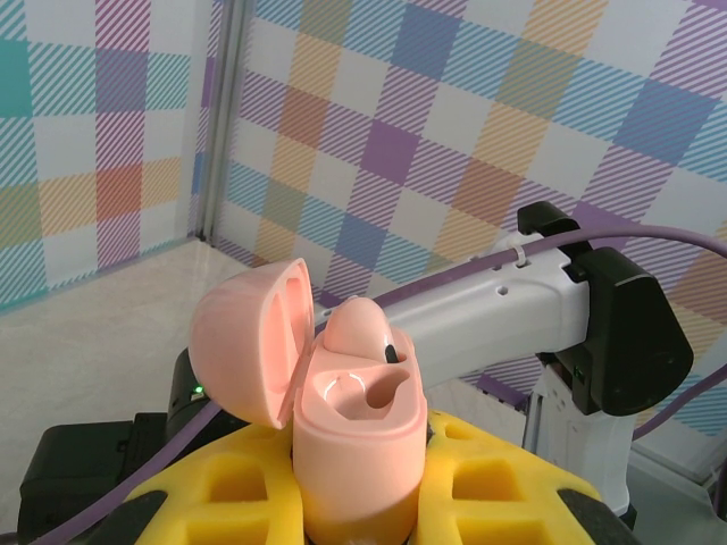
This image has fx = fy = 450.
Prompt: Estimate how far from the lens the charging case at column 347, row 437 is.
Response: 62 millimeters.

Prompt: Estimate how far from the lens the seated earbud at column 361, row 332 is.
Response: 86 millimeters.

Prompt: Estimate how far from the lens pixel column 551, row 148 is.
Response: 656 millimeters.

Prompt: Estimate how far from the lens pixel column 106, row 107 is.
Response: 648 millimeters.

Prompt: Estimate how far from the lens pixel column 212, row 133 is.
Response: 861 millimeters.

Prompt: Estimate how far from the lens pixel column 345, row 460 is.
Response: 62 millimeters.

